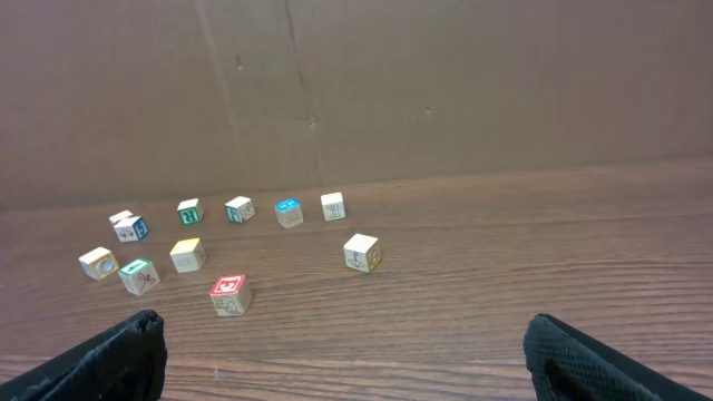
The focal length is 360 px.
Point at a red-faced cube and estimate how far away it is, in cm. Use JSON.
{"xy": [231, 289], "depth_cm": 37.1}
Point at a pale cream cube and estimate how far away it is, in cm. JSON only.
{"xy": [189, 256], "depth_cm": 45.5}
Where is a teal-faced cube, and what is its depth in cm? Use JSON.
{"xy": [238, 207], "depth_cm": 55.6}
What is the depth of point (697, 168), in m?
0.506
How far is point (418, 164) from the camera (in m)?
0.614
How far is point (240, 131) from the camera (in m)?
0.638
